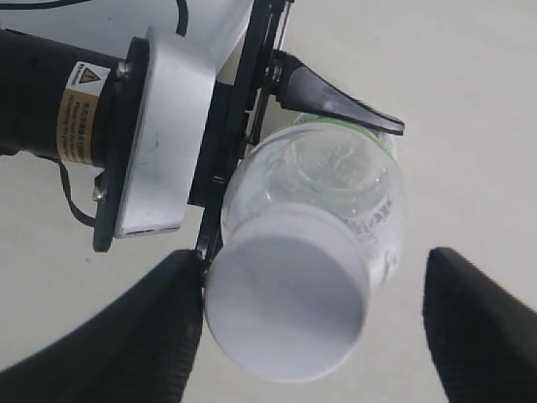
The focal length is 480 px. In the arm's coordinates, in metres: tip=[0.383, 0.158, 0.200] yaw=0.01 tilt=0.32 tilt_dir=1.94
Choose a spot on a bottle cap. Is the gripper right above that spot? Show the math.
Bottle cap: at (287, 310)
Where the gripper would land: (315, 285)
Gap right in the picture ≈ -0.005 m
Gap up in the picture ≈ -0.003 m
Picture right, in the arm's axes = (cos(yaw), sin(yaw)) = (cos(0.01), sin(0.01)) = (1.000, 0.010)
Picture up, in the arm's axes = (-sin(yaw), cos(yaw)) = (-0.010, 1.000)
Move = gap right × picture right + gap up × picture up = -0.005 × (1.000, 0.010) + (-0.003) × (-0.010, 1.000) = (-0.005, -0.003) m
Target = tip + move = (0.383, 0.158) + (-0.005, -0.003) = (0.378, 0.155) m
Length of the move = √((-0.005)² + (-0.003)²) = 0.006 m
Lined up (within 0.02 m)? 0.006 < 0.02, so yes
